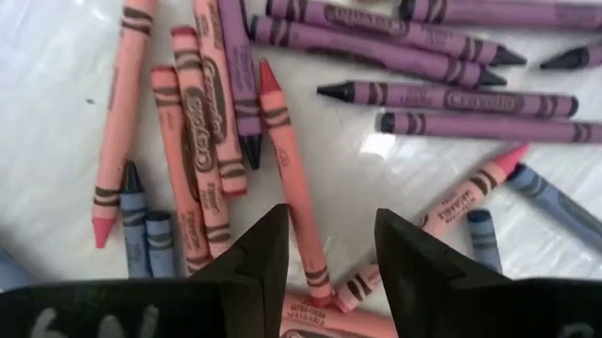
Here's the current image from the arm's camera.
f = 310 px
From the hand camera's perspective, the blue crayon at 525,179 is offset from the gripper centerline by 1.3 centimetres up.
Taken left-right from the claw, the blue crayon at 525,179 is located 7.2 centimetres to the right.
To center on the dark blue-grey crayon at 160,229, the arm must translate left.
